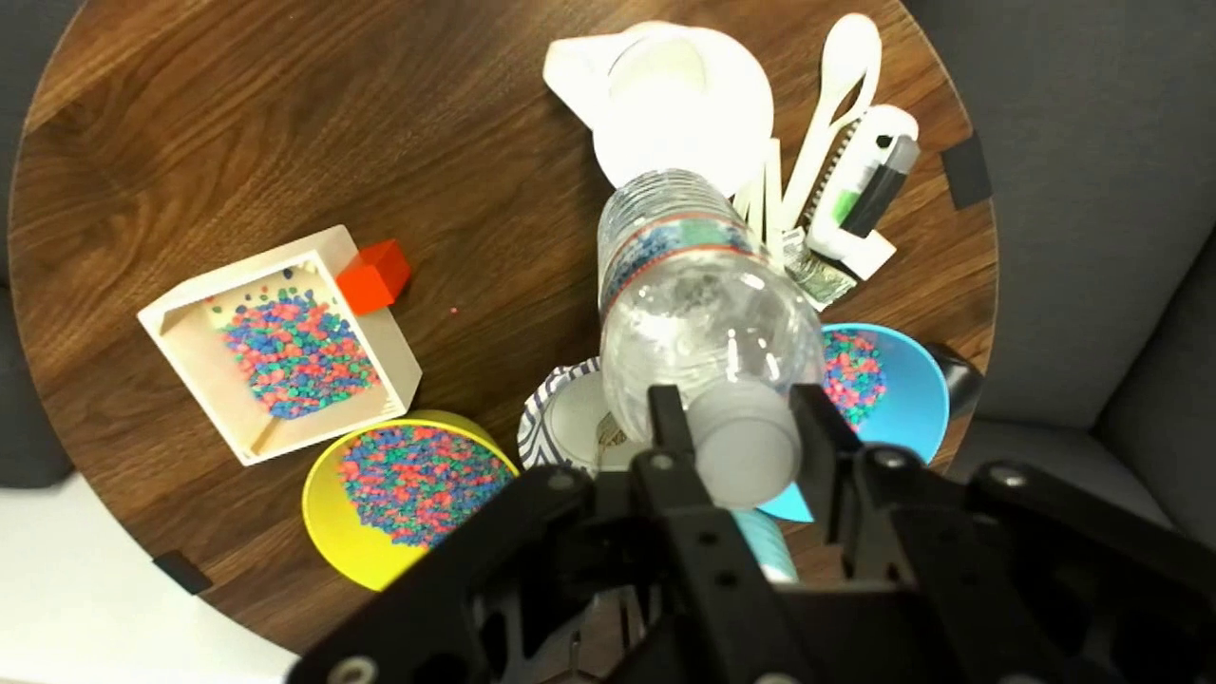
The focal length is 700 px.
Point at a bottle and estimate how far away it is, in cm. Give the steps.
Location: (711, 321)
Opposite edges: (602, 343), (821, 333)
Size in the image = √((821 − 602)² + (343 − 333)²) = 219 px
Actual size ≈ 6.1 cm
Depth = focal length × actual size / size in the image = 700 × 6.1 / 219 = 19.5 cm
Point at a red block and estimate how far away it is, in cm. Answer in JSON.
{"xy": [373, 278], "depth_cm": 46.4}
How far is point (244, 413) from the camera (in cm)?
53.1
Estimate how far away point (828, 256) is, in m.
0.500
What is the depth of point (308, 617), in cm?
67.5
